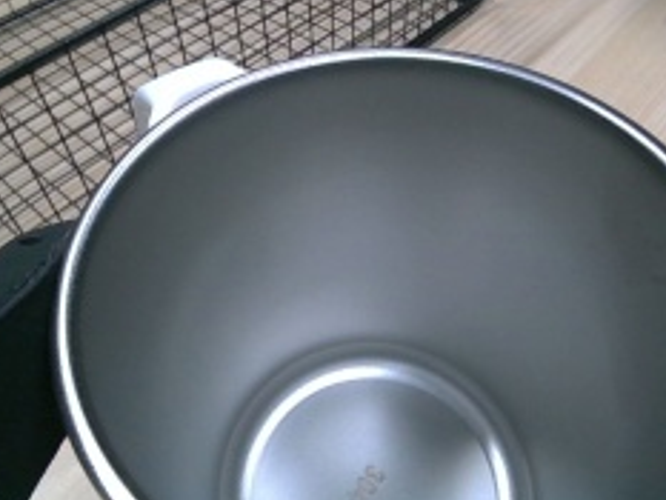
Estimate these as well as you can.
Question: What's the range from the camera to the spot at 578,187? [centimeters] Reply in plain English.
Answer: The camera is 9.4 cm from the spot at 578,187.

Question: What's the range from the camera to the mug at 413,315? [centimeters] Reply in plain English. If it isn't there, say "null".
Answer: The depth is 11.9 cm.

